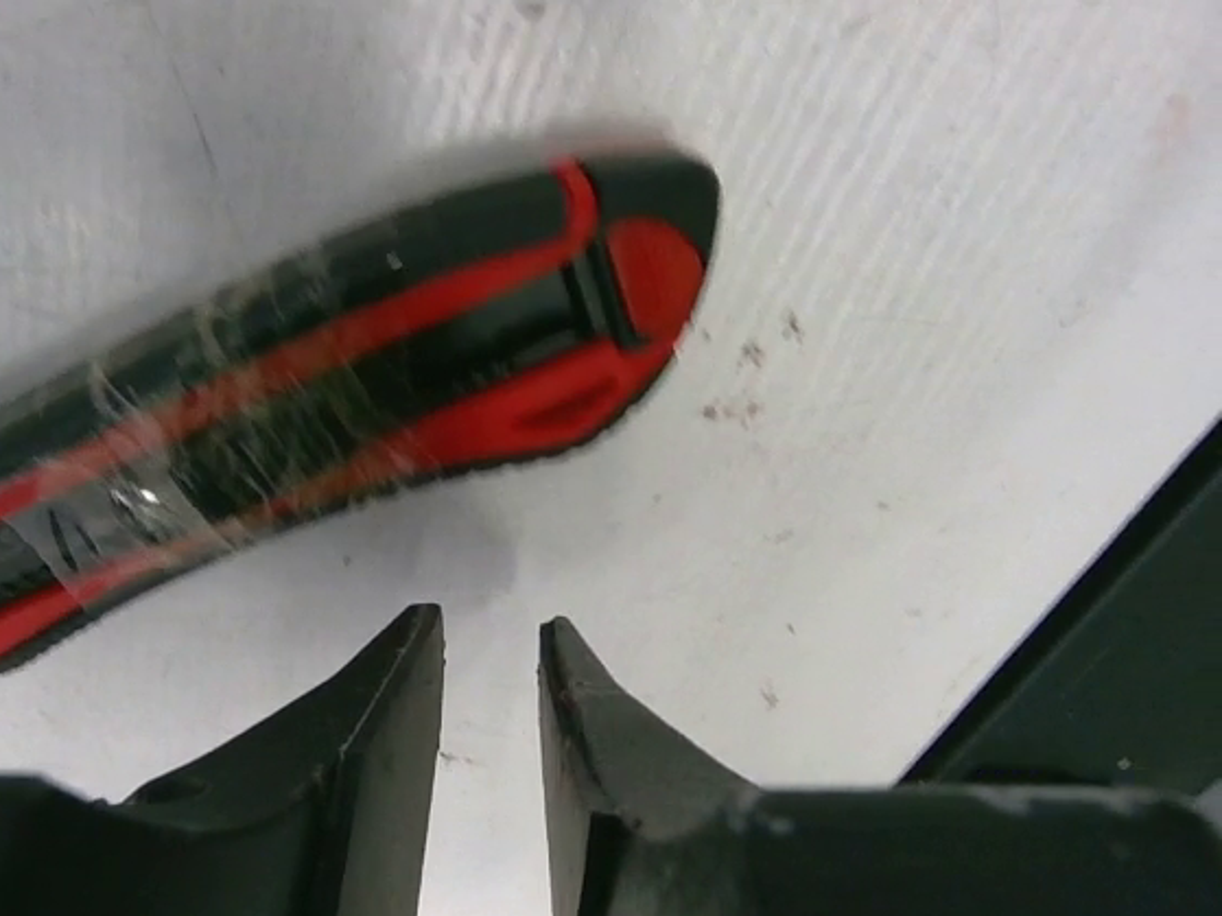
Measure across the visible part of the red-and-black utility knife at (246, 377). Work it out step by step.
True size ≈ 3.0 cm
Edges: (215, 296), (301, 518)
Apparent size = sqrt((301 - 215)^2 + (518 - 296)^2) = 238 px
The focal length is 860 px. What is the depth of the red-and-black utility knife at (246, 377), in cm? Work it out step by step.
Distance = focal length * true size / apparent size = 860 * 3.0 / 238 = 10.8 cm
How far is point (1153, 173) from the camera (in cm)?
14.0
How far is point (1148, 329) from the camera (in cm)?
16.2
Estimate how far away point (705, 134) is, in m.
0.118
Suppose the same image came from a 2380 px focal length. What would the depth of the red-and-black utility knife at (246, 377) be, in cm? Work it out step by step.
Distance = focal length * true size / apparent size = 2380 * 3.0 / 238 = 30.0 cm
